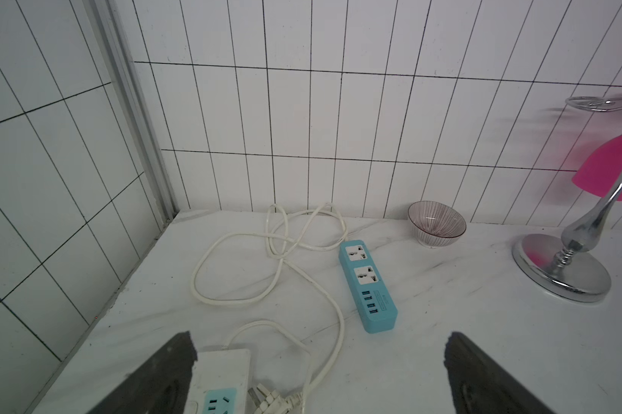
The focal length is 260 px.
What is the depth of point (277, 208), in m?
0.604
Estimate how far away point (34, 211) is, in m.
0.333
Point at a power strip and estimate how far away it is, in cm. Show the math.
Position in the image: (374, 305)
Endpoints: (352, 241), (384, 330)
Apparent size = √((384 − 352)² + (330 − 241)²) = 95 px
Actual size ≈ 15.2 cm
Distance = focal length × actual size ÷ apparent size = 260 × 15.2 ÷ 95 = 41.6 cm
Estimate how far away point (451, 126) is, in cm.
49.5
